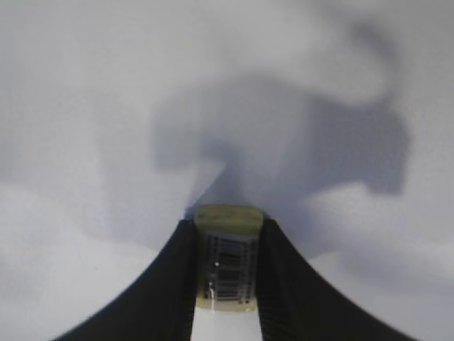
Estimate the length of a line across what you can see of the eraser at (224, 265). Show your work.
Actual span ≈ 3.4 cm
Edge pixels: (221, 310), (229, 205)
Span in the image = √((229 - 221)² + (310 - 205)²) = 105 px
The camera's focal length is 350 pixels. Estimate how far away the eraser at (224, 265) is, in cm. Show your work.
Depth = focal length · actual span / span in the image = 350 · 3.4 / 105 = 11.3 cm
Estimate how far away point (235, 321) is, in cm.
13.1
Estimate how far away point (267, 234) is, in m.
0.103
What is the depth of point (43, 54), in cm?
10.2
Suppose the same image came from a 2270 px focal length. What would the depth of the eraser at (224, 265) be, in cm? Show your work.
Depth = focal length · actual span / span in the image = 2270 · 3.4 / 105 = 73.5 cm
